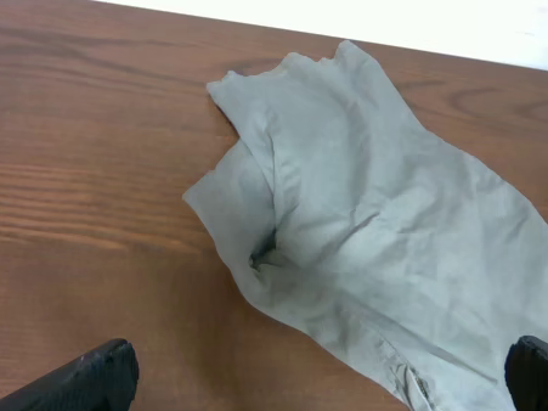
Camera-to-cloth at (387, 248) range, in m? Digits only. Answer: 0.375
Give me the side offset to the cloth at (387, 248), measured from the fingertips. [m] Answer: right by 0.059
